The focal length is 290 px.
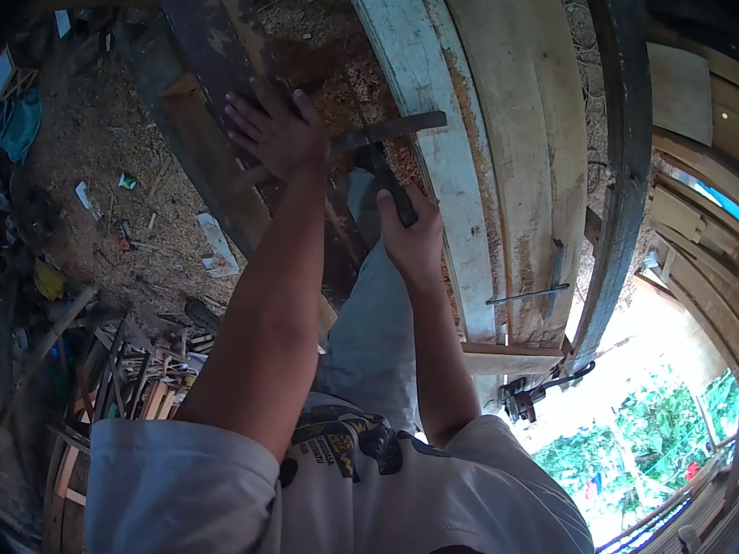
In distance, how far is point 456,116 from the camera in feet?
1.375

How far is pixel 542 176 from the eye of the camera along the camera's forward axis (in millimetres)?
495

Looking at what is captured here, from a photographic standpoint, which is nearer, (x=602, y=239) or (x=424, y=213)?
(x=424, y=213)

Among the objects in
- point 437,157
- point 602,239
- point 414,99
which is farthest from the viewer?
point 602,239

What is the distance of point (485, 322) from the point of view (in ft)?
2.532

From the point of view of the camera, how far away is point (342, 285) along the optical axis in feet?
2.046

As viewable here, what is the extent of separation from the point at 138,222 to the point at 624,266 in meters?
1.979

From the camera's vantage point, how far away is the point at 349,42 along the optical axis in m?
0.620

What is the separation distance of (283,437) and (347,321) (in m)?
0.371

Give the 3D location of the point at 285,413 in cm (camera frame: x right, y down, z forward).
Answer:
(-5.9, 9.5, 18.1)

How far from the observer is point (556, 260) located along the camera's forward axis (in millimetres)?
606

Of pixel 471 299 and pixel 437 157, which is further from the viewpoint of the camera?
pixel 471 299

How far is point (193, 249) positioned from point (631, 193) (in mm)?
1659

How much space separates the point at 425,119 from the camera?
1.331 feet

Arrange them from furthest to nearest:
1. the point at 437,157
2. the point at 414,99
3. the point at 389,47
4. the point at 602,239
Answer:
the point at 602,239
the point at 437,157
the point at 414,99
the point at 389,47

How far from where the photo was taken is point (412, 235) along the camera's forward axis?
344 mm

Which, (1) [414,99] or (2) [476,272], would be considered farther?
(2) [476,272]

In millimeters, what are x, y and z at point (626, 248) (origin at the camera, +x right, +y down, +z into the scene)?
(784, -94, 622)

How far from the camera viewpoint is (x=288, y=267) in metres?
0.249

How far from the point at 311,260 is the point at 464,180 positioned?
0.357 metres

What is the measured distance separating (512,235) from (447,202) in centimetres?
19.0

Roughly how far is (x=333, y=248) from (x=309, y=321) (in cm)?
34.4

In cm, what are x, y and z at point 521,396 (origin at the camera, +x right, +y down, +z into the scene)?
(65.6, 51.3, 104.8)
